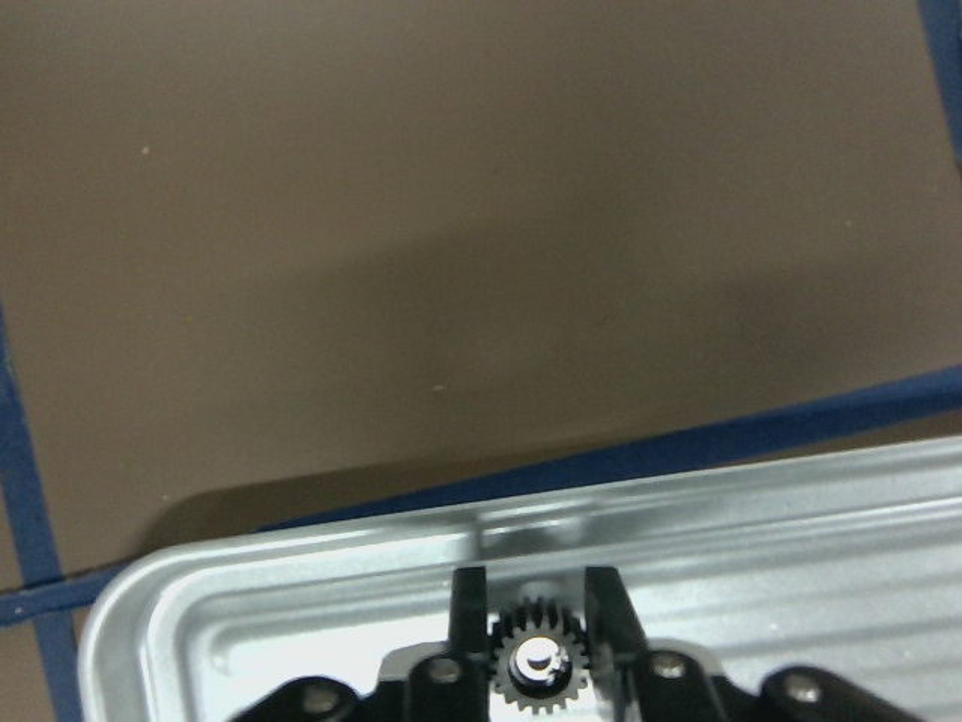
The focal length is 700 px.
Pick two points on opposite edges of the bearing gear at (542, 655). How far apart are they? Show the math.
Actual span ~ 1.7 cm
Edge pixels: (493, 655), (586, 655)
Apparent span = 586 - 493 = 93 px
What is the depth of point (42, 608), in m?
0.172
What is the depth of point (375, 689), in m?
0.107
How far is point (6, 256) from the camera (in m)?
0.174
